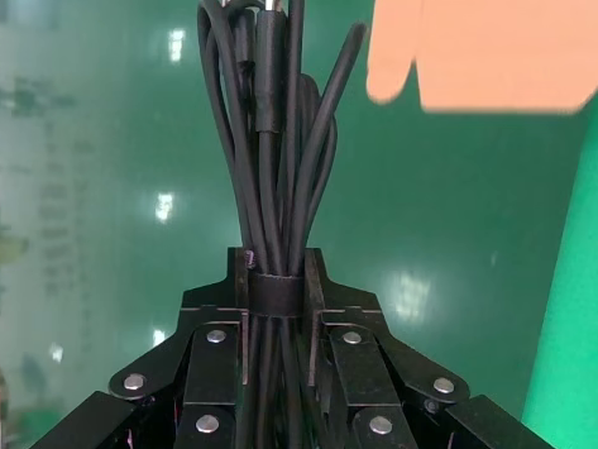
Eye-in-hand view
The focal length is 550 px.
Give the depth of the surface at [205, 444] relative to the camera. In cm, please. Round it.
9 cm
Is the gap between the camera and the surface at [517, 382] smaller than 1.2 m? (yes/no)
yes
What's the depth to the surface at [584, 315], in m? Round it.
0.48 m
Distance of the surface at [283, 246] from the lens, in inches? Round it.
6 in
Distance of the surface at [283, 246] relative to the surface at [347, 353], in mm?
47 mm
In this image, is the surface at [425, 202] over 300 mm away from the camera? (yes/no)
yes
